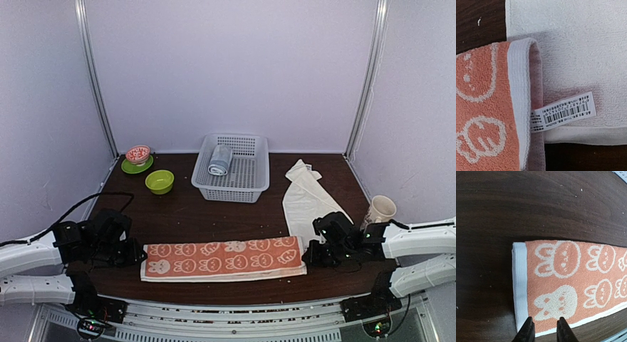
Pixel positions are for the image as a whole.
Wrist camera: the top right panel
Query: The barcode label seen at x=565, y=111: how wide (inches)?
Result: Edge to edge, the barcode label seen at x=565, y=111 spans 0.6 in.
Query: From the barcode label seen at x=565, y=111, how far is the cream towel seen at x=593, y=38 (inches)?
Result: The Euclidean distance from the barcode label seen at x=565, y=111 to the cream towel seen at x=593, y=38 measures 1.9 in.
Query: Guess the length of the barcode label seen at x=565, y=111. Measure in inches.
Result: In the real world, the longest dimension of the barcode label seen at x=565, y=111 is about 1.6 in.
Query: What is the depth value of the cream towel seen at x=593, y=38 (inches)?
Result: Looking through the camera, the cream towel seen at x=593, y=38 is about 3.5 in away.
